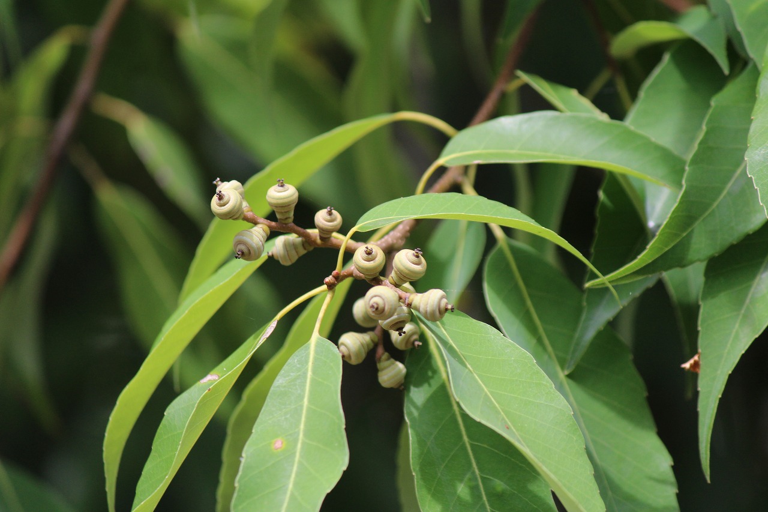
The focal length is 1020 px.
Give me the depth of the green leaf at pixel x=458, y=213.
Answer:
298 mm
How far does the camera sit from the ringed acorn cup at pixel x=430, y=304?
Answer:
305 mm
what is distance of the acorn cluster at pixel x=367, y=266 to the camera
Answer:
308 mm
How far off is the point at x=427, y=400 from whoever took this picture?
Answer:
338 mm
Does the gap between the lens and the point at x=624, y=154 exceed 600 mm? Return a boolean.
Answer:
False
